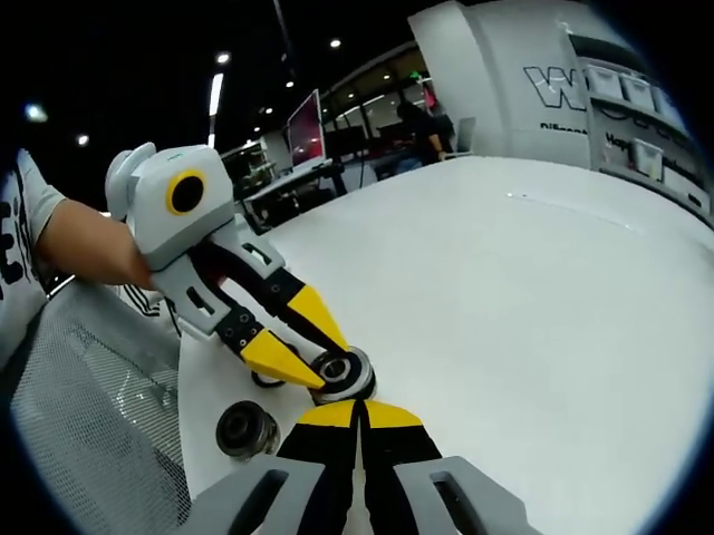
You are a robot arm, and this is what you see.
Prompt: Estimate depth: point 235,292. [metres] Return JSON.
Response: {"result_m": 0.318}

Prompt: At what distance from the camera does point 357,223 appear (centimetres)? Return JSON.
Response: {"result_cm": 41.3}

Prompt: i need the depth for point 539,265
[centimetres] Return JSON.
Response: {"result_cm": 18.6}

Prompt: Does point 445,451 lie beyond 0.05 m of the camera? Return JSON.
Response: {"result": true}

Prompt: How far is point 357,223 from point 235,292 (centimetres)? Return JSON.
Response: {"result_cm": 23.7}

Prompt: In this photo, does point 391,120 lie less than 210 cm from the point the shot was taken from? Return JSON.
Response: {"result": false}

